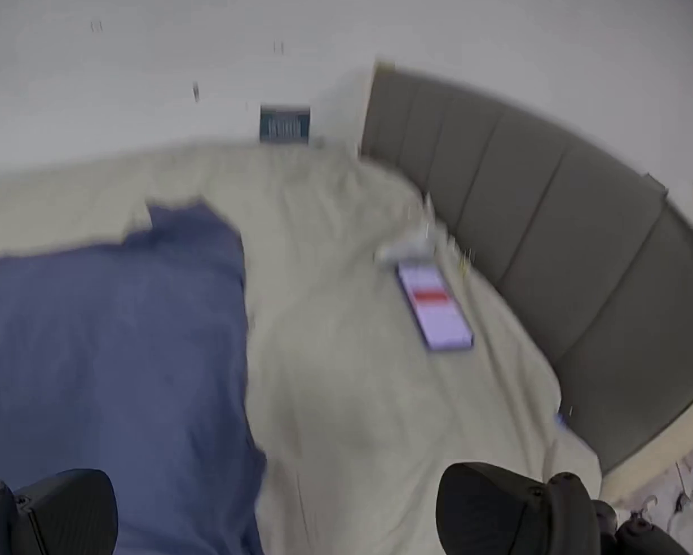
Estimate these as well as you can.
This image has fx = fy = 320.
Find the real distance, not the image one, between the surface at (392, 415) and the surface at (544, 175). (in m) 0.391 meters
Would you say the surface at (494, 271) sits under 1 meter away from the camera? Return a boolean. true
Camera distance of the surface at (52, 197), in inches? 22.4 inches
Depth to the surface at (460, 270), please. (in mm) 539 millimeters
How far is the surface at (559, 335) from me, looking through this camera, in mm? 382 millimeters
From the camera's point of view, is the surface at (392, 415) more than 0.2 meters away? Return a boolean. true
